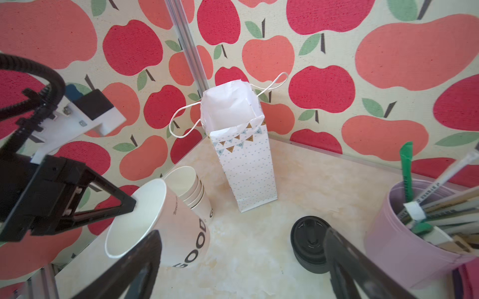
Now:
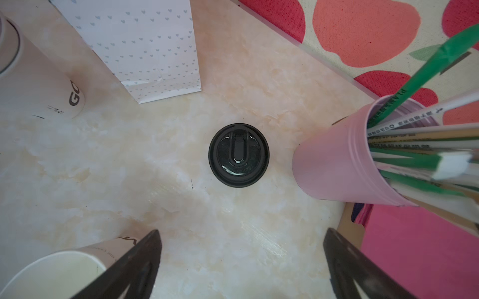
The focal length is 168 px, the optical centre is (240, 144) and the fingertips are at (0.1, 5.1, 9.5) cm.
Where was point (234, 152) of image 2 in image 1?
[308, 236]
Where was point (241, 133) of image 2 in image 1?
[310, 222]
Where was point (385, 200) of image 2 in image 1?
[443, 259]
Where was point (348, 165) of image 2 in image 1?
[398, 235]
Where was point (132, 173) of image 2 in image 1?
[240, 261]
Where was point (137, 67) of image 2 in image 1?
[246, 191]
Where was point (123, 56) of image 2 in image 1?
[241, 186]
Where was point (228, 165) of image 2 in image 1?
[306, 246]
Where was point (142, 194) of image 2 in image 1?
[248, 278]
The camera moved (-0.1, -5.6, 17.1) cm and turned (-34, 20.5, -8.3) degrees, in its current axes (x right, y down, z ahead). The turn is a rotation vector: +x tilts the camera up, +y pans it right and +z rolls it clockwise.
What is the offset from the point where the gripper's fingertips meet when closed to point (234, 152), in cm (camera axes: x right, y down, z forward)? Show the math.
In image 1: (308, 236)
Lens distortion: small, but non-square pixels can throw off triangulation
Estimated depth: about 24.0 cm
Right of the camera = (x - centre x) * depth / focal length = (234 - 240) * 24.0 / 168 = -0.9 cm
Down from the camera = (y - centre y) * depth / focal length = (152 - 144) * 24.0 / 168 = 1.1 cm
Offset = (right, down, depth) - fingertips = (-0.9, 1.1, 24.0) - (0.1, 5.1, 9.5) = (-1.0, -4.0, 14.5) cm
Between the fingers? no
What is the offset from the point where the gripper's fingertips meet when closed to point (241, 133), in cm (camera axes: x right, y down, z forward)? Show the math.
In image 1: (310, 222)
Lens distortion: small, but non-square pixels can throw off triangulation
Estimated depth: about 24.9 cm
Right of the camera = (x - centre x) * depth / focal length = (241 - 240) * 24.9 / 168 = 0.1 cm
Down from the camera = (y - centre y) * depth / focal length = (133 - 144) * 24.9 / 168 = -1.6 cm
Offset = (right, down, depth) - fingertips = (0.1, -1.6, 24.9) - (0.1, 5.1, 9.5) = (0.0, -6.7, 15.4) cm
Between the fingers? no
